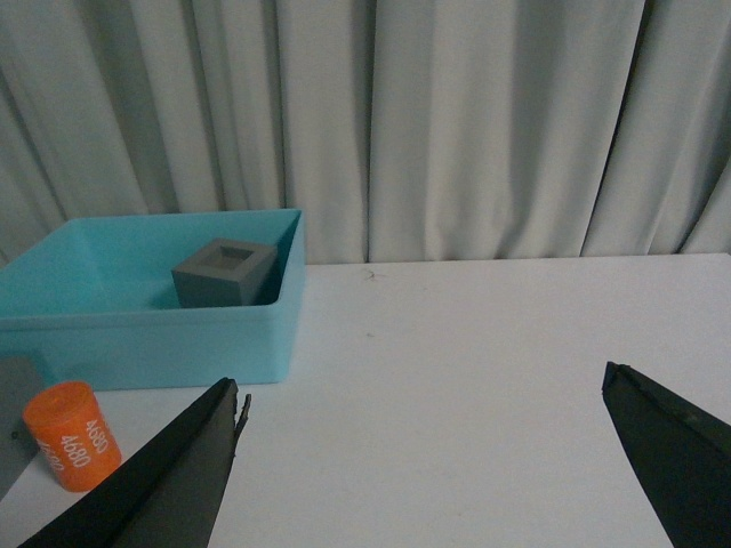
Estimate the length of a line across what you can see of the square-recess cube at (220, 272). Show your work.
Physical span ≈ 11.2 cm
Edge pixels: (173, 274), (273, 270)
Span in pixels = √((273 - 173)² + (274 - 270)²) = 100 px
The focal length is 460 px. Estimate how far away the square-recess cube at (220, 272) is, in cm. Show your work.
Depth = focal length × physical span / span in pixels = 460 × 11.2 / 100 = 51.5 cm
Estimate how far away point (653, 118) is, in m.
0.56
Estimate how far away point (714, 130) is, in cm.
58.5
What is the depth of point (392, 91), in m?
0.54
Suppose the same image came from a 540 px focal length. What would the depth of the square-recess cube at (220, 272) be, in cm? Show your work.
Depth = focal length × physical span / span in pixels = 540 × 11.2 / 100 = 60.5 cm
